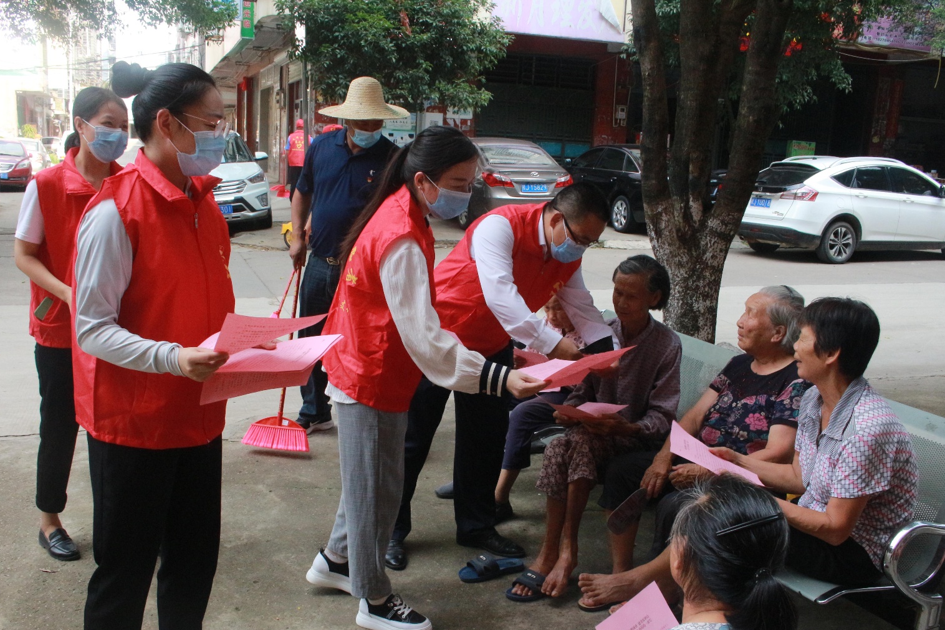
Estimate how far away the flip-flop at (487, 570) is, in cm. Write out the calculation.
Edges: (458, 576), (523, 560)
Real size ≈ 26.9 cm
Size in pixels = √((523 - 458)² + (576 - 560)²) = 67 px
Focal length ≈ 890 px
Distance from the camera = focal length × real size / size in pixels = 890 × 26.9 / 67 = 357.3 cm
